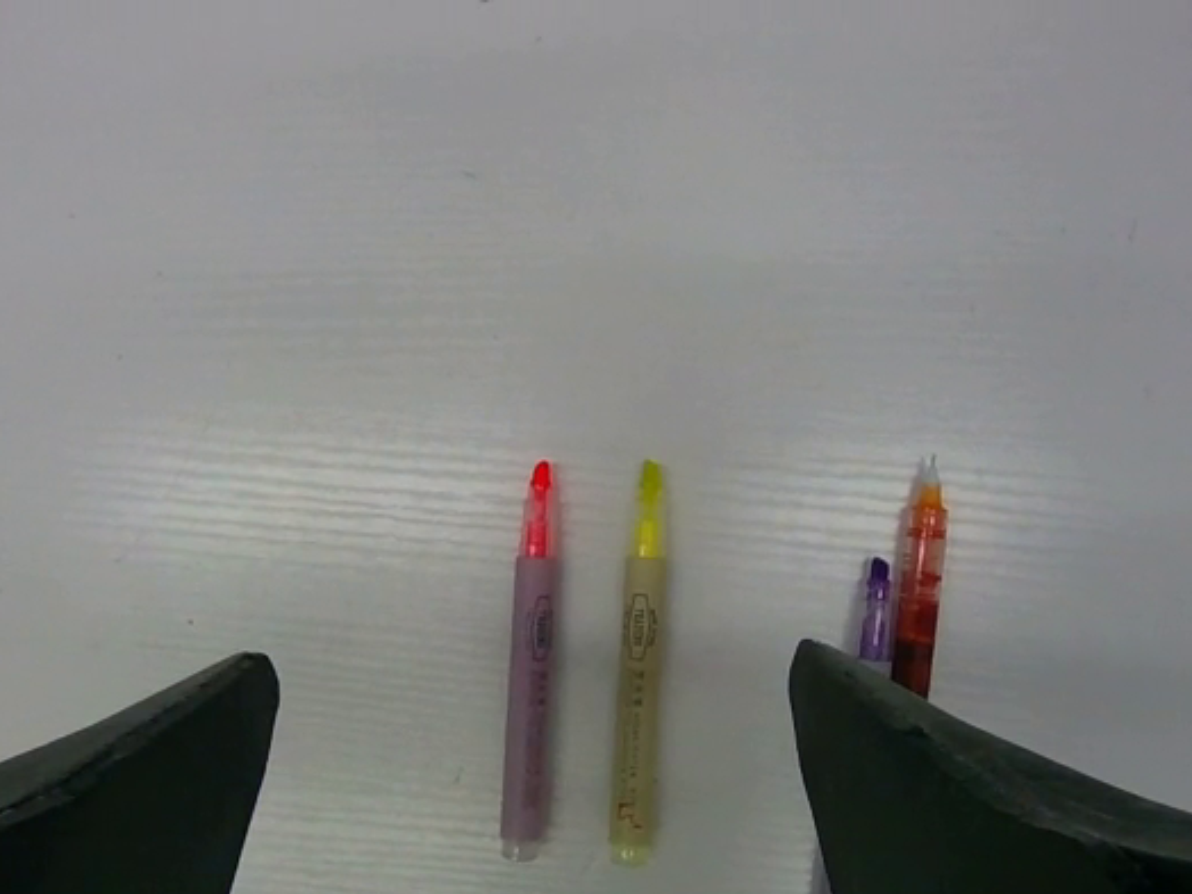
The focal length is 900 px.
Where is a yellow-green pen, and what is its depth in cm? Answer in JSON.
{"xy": [644, 578], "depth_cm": 23.5}
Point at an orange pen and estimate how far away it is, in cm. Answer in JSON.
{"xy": [917, 603], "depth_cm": 22.7}
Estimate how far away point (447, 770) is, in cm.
24.8
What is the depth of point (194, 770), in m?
0.117
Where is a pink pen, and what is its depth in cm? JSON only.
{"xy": [535, 597], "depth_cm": 23.8}
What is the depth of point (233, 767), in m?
0.130
